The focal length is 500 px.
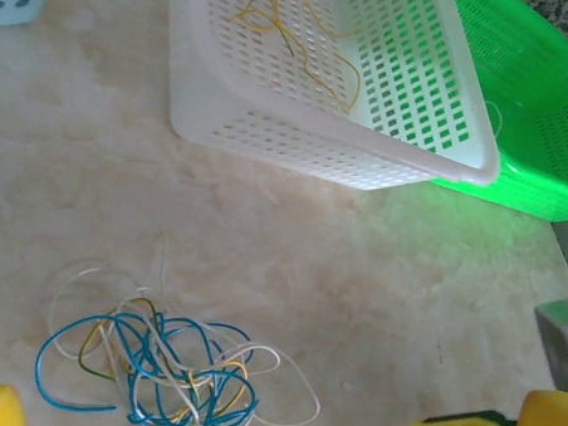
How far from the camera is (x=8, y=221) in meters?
0.251

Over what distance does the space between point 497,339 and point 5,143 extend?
0.450 m

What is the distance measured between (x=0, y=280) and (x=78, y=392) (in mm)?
68

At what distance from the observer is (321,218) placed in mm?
396

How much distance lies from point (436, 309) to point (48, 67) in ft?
1.179

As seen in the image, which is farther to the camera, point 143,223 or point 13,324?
point 143,223

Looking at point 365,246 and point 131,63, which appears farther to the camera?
point 365,246

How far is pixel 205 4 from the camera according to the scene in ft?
0.811

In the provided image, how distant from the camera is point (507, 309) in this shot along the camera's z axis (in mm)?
514

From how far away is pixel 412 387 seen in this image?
38.5 cm

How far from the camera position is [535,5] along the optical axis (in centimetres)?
77.3

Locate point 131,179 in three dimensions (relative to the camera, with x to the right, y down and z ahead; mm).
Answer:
(-95, -21, 305)

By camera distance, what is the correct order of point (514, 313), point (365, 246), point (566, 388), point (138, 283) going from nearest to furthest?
point (566, 388), point (138, 283), point (365, 246), point (514, 313)

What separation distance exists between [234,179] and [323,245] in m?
0.088

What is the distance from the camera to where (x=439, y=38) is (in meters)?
0.437

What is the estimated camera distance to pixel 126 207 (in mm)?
295

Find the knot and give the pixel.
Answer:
[169,372]

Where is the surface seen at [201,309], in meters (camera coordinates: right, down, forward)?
(-0.051, 0.059, 0.300)

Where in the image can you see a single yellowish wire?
(294, 33)
